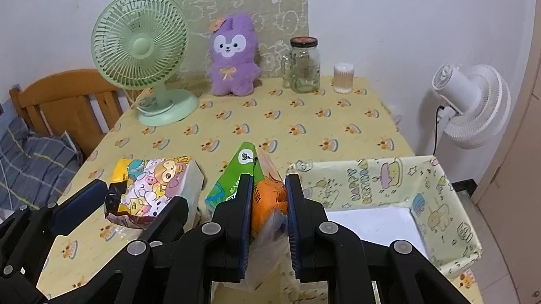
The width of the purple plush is 12.0 cm.
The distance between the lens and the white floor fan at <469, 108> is 54.6 cm.
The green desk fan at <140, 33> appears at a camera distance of 40.1 cm.
